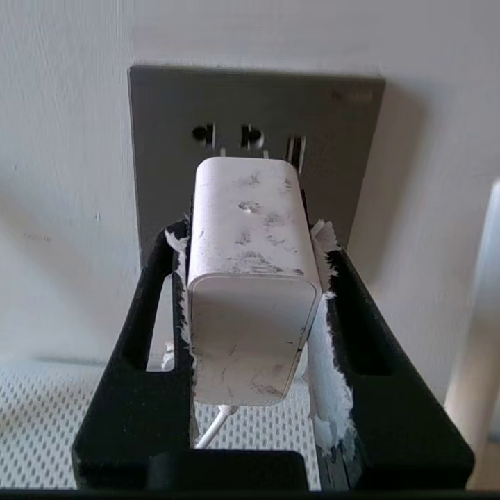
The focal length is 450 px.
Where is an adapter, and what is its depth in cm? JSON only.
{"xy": [250, 278], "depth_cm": 9.6}
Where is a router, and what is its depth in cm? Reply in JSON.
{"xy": [37, 431], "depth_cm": 22.2}
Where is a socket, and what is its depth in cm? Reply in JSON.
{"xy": [256, 118], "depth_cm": 17.2}
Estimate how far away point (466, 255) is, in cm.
20.5
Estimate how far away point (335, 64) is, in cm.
16.7
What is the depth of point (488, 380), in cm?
24.0
